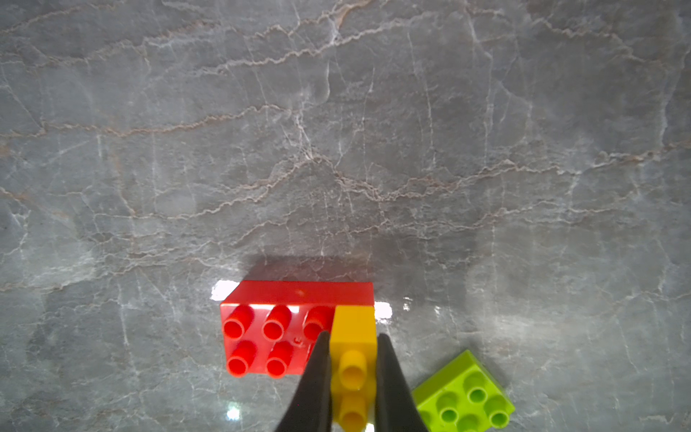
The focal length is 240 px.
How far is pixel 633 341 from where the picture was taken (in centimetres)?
10.6

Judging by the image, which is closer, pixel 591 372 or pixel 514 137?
pixel 514 137

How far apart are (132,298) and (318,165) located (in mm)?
99

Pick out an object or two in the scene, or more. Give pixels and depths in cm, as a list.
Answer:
- red brick [272,324]: 9.8 cm
- lime-green brick [463,396]: 10.3 cm
- yellow brick [351,321]: 9.2 cm

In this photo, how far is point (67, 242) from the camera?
10.1cm

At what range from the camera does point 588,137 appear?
0.291 feet

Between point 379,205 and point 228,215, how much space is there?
0.060 m

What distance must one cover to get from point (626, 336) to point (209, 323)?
182 mm

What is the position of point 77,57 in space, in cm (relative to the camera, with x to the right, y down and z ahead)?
(-9.7, -5.0, 8.6)

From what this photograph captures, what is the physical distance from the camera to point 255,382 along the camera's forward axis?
0.114 metres

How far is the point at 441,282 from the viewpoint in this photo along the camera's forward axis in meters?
0.102

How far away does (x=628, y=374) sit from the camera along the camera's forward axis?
0.109 meters

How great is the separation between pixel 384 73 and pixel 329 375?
0.313 ft

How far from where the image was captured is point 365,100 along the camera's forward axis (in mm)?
87

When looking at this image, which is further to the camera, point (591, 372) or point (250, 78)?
point (591, 372)

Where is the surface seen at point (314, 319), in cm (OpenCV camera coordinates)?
(-1.4, 4.0, 9.3)

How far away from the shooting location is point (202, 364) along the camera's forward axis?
11.2 cm
